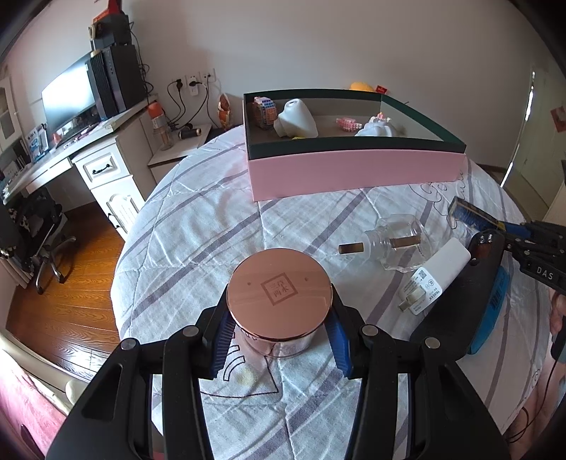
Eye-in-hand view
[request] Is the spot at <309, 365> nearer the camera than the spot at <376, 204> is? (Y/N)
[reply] Y
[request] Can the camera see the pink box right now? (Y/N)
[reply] Y
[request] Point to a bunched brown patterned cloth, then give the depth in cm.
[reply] bunched brown patterned cloth not found
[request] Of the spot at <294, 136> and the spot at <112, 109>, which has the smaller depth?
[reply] the spot at <294, 136>
